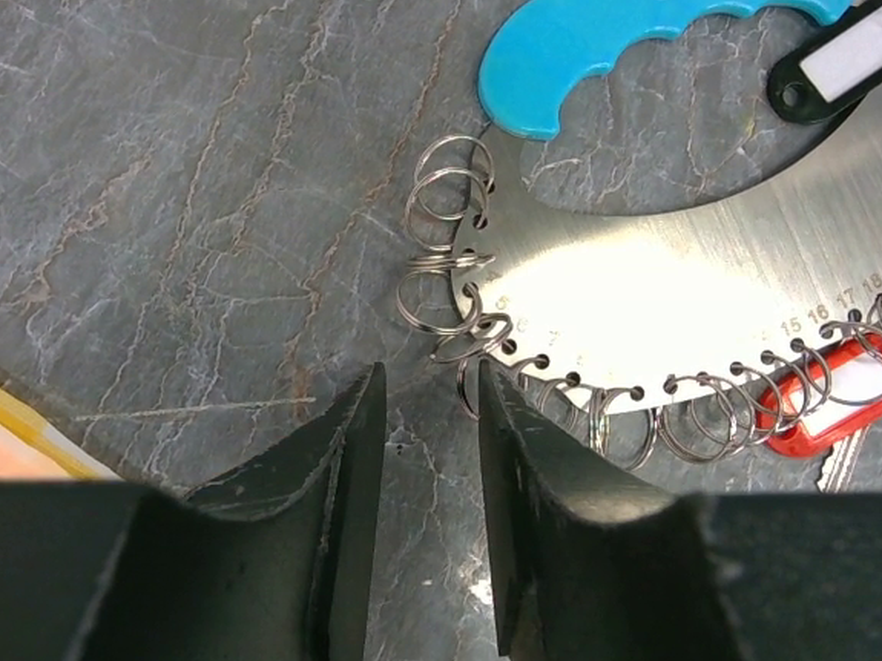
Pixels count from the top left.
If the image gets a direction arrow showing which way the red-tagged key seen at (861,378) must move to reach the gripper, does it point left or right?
Left.
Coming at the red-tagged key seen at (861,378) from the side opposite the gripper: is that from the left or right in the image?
Right.
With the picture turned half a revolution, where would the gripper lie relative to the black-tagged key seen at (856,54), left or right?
Right.
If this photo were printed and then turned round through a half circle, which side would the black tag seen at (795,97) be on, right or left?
Left.
